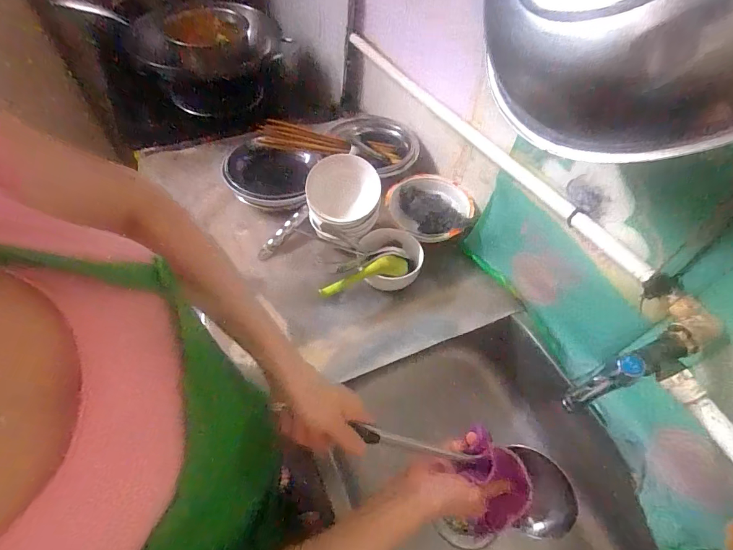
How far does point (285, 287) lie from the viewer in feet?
2.046

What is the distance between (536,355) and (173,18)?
104.9 cm

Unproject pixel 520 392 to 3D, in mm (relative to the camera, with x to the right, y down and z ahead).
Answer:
(253, 193, 630)

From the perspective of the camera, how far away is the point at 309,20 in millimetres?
817

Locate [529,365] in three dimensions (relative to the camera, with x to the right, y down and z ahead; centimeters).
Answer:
(26.5, 14.7, 62.2)

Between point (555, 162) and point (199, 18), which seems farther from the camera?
point (199, 18)

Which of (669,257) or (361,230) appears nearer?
(669,257)

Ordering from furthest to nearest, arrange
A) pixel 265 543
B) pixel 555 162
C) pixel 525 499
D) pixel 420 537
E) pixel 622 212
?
pixel 420 537, pixel 555 162, pixel 622 212, pixel 525 499, pixel 265 543

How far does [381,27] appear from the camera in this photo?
32.47 inches

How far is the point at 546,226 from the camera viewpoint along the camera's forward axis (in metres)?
0.527

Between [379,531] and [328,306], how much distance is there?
31.0 cm

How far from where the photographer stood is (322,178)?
22.63 inches

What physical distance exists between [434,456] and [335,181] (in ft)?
1.276

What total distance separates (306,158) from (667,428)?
0.681 meters

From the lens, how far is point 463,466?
0.409 metres

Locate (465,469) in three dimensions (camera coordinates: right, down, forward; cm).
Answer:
(10.5, 20.7, 40.8)

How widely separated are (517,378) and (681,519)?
0.248 meters

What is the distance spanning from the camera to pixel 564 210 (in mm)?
488

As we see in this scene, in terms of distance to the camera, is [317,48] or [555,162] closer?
[555,162]

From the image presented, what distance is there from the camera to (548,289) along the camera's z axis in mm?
574

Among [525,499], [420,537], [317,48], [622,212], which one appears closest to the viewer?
[525,499]

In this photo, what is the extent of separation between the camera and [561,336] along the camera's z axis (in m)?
0.579

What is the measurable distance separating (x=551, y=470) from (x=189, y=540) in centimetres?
34.6
